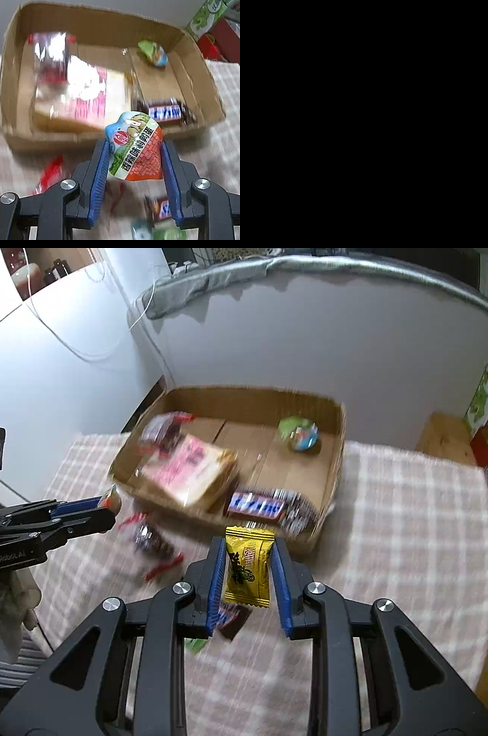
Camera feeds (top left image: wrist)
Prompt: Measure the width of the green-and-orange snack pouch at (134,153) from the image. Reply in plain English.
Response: From the image, the width of the green-and-orange snack pouch at (134,153) is estimated at 2.9 cm.

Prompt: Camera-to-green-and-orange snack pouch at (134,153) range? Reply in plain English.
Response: Measured from the camera, the green-and-orange snack pouch at (134,153) is 11.3 cm away.

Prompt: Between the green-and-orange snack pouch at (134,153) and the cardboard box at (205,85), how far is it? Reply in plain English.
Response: The 3D distance between the cardboard box at (205,85) and the green-and-orange snack pouch at (134,153) comes to 20.2 cm.

